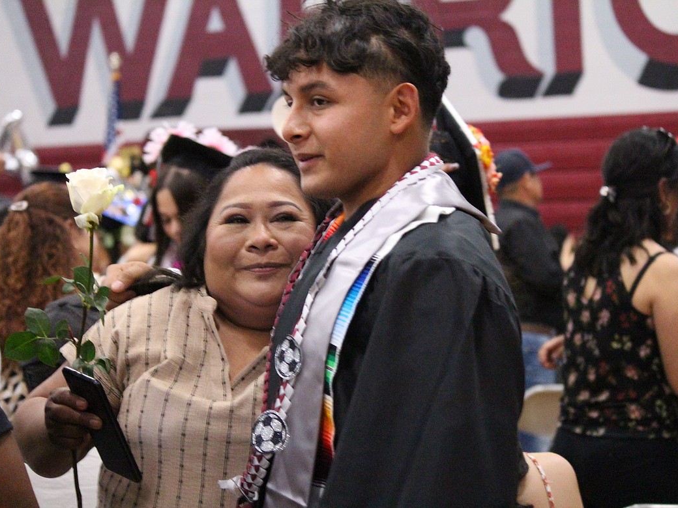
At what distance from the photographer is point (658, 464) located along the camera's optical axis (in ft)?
8.24

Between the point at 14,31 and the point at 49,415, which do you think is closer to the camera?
the point at 49,415

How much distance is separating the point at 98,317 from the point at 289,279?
0.88m

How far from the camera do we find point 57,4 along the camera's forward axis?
25.5 ft

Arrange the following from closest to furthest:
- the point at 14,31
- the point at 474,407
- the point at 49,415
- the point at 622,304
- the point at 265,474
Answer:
the point at 474,407 < the point at 265,474 < the point at 49,415 < the point at 622,304 < the point at 14,31

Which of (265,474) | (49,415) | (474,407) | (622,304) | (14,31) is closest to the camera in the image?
(474,407)

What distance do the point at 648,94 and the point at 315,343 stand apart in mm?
5661

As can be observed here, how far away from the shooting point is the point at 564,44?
252 inches

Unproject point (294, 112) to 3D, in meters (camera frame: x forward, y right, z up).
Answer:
(1.33, -0.07, 0.22)

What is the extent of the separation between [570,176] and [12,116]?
4.29m

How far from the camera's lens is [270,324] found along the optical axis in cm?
174

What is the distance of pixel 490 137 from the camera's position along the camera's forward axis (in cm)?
662

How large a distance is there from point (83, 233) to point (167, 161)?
1.24 feet

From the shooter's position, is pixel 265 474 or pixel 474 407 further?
pixel 265 474

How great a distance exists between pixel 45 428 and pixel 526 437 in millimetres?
2556

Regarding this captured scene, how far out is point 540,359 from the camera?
10.9 feet

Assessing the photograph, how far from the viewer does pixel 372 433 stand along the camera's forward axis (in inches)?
43.6

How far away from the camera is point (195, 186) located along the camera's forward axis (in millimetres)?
2796

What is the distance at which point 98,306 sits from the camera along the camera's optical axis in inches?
57.8

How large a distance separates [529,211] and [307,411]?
3.36 m

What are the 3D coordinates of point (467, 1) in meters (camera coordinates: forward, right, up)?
(6.63, 1.00, 1.98)

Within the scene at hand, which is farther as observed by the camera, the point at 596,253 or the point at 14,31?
the point at 14,31

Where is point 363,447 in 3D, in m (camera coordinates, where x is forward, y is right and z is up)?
(1.11, 0.03, -0.25)
